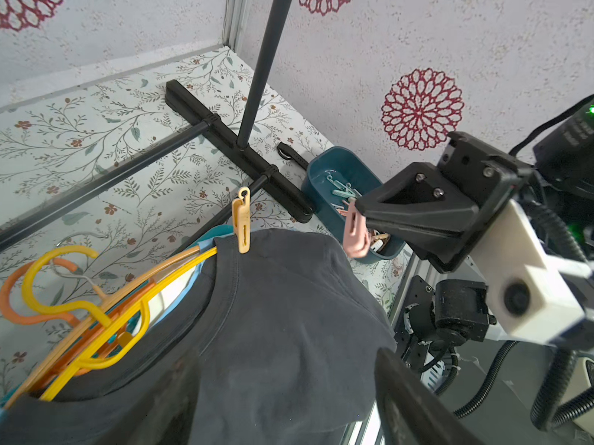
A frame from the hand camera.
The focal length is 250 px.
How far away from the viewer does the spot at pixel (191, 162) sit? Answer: I'd say 465 millimeters.
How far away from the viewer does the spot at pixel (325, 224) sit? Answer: I'd say 519 millimeters.
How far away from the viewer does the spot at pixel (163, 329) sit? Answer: I'd say 243 millimeters.
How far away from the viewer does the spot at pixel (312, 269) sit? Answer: I'd say 294 millimeters.
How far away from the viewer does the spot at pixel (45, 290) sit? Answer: I'd say 307 millimeters.
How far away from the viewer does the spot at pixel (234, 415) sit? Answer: I'd say 207 millimeters.
